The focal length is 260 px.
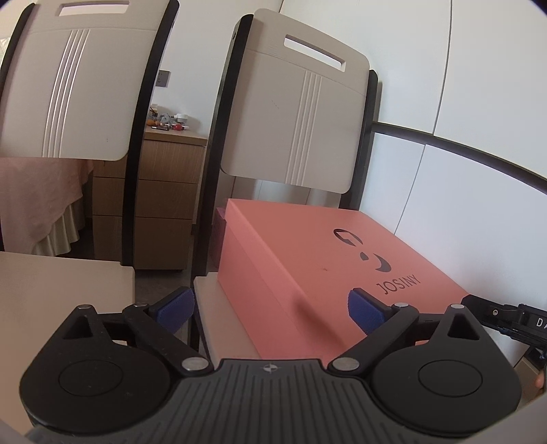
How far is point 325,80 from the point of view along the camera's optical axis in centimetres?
42.7

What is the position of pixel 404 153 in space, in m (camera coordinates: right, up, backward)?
(0.264, 0.148, -0.438)

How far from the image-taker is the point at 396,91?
45.0 centimetres

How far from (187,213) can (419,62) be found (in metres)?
0.86

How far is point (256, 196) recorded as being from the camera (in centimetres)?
109.4

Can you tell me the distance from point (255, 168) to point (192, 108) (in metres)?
0.91

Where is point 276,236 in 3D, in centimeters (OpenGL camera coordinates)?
(0.8, -0.8, -30.3)

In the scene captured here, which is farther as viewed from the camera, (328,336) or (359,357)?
(328,336)

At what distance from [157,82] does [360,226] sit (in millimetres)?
1122

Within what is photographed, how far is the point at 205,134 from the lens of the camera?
46.51 inches

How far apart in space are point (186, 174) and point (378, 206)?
63.8 centimetres

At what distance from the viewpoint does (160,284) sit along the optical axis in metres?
0.94

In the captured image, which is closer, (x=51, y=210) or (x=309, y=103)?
(x=309, y=103)

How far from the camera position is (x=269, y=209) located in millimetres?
375

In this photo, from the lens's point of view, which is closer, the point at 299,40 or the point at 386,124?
the point at 299,40

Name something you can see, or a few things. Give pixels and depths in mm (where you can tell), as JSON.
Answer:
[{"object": "pink lidded box", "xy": [307, 259], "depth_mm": 273}, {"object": "table", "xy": [51, 287]}]

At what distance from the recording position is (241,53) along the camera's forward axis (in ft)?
1.13

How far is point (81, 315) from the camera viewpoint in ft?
0.25
